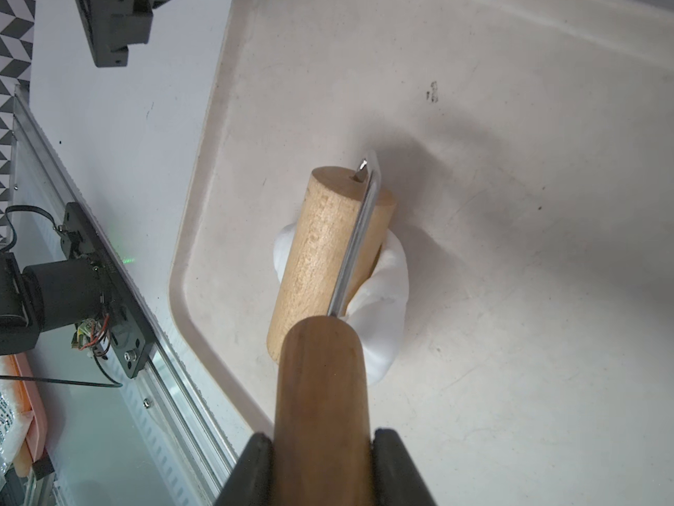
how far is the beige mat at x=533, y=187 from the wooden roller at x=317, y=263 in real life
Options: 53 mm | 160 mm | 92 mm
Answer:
92 mm
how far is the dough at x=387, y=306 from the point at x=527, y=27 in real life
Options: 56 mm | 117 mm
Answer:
117 mm
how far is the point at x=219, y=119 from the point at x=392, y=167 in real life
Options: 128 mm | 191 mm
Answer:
128 mm
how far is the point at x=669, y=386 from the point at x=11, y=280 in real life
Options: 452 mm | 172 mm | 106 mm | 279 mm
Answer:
452 mm
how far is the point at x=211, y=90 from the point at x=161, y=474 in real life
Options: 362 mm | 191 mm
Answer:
362 mm
